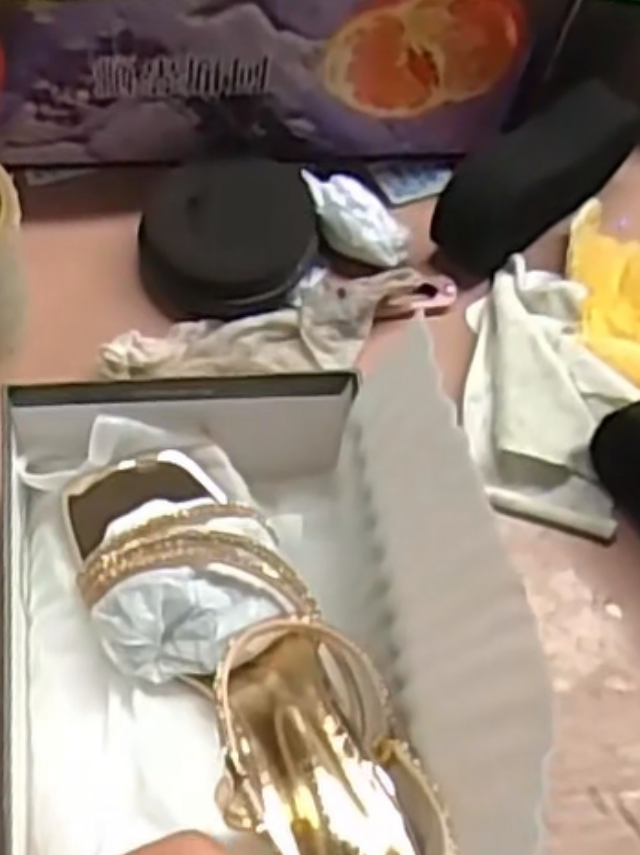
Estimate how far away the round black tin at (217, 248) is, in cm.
61.7
